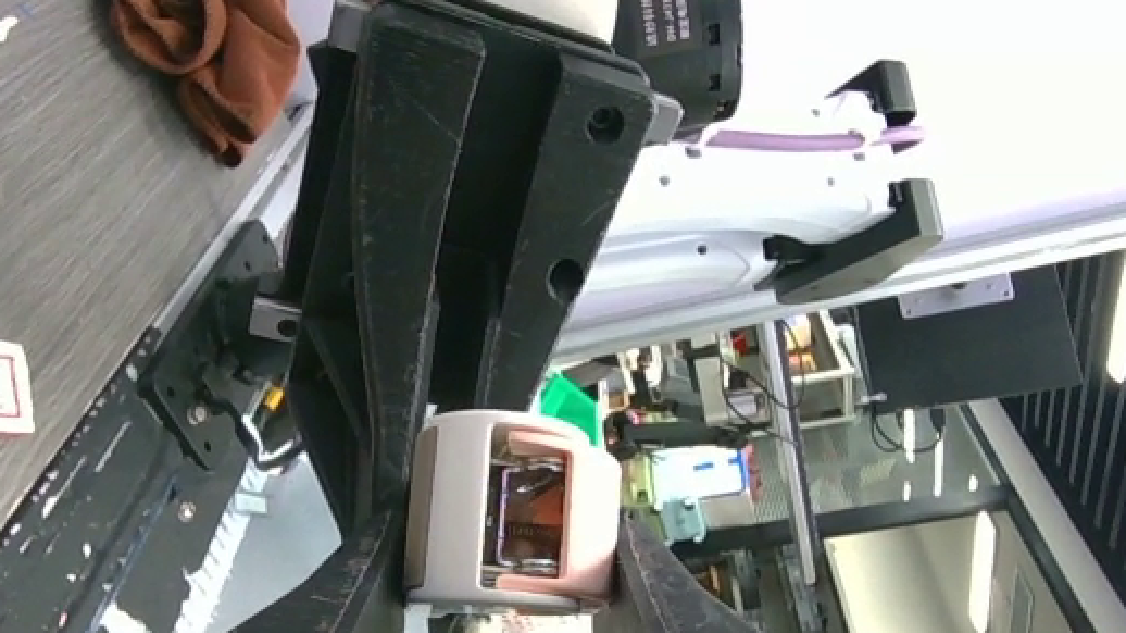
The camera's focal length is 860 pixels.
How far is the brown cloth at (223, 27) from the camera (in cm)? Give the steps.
Real size ≈ 10.0 cm
Opposite edges: (128, 47), (285, 14)
Size in pixels = √((285 − 128)² + (47 − 14)²) = 160 px
Distance = focal length × real size / size in pixels = 860 × 10.0 / 160 = 53.8 cm
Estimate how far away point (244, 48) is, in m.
0.52
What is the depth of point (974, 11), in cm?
66.5
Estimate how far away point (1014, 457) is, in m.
4.38
